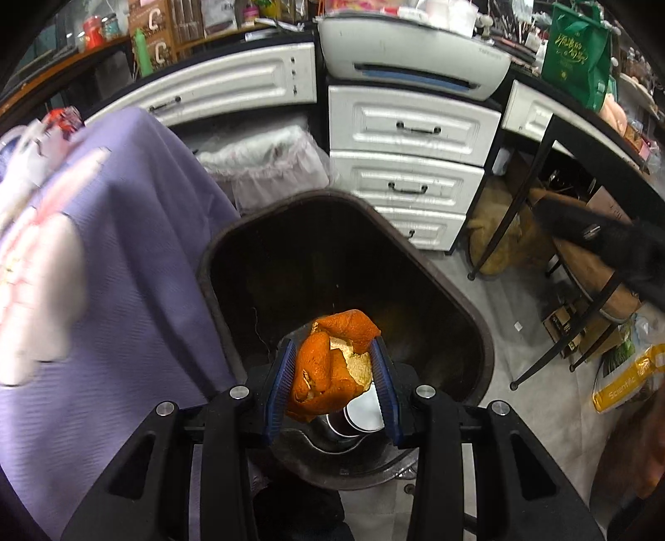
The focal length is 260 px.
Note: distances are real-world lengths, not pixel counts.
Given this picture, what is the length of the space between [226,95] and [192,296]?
556 millimetres

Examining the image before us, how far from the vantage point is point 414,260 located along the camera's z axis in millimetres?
250

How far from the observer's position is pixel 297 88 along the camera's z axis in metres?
0.442

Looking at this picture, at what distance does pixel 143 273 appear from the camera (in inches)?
3.97

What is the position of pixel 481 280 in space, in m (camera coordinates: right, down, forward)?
(0.566, 0.003, 0.865)

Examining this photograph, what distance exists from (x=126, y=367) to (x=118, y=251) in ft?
0.161

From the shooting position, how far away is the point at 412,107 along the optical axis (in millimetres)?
467

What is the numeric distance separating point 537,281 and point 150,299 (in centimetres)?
124.8

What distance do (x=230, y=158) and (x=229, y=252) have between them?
423mm

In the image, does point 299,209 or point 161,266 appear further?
point 299,209

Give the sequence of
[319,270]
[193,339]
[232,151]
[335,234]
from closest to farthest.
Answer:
[193,339]
[335,234]
[319,270]
[232,151]

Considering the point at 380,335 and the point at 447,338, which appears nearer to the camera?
the point at 380,335

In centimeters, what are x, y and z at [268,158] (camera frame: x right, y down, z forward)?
(-16.0, -29.7, 56.3)

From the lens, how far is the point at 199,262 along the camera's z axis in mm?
249

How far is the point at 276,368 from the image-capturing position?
0.093 meters

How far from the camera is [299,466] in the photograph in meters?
0.142

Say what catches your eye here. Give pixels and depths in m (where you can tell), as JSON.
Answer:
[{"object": "open dark bin", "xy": [454, 294], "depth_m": 0.222}, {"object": "orange peel", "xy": [333, 366], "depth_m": 0.109}, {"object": "yellow bag", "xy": [627, 381]}]

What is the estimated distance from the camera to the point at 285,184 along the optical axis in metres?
0.625
